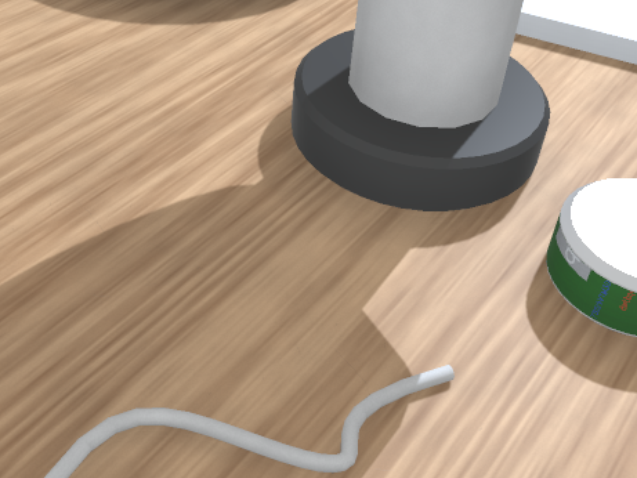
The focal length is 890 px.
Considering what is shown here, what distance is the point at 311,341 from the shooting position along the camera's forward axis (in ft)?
1.292

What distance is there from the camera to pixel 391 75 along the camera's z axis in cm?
45.1

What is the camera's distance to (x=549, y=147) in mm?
522

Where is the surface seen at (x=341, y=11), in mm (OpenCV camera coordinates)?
(17, -159, 625)

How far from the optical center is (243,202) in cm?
46.2

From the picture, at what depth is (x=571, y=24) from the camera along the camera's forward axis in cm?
60.4

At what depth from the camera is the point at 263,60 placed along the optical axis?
568mm

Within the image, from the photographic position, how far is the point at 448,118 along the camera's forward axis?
18.18 inches

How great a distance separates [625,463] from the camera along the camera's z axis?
35.8cm

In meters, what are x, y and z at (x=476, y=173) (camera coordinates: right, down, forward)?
(0.080, -0.033, 0.451)

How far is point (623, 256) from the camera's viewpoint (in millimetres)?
400

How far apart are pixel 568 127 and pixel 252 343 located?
260 millimetres

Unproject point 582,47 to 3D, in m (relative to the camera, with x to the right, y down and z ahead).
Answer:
(0.182, -0.132, 0.611)
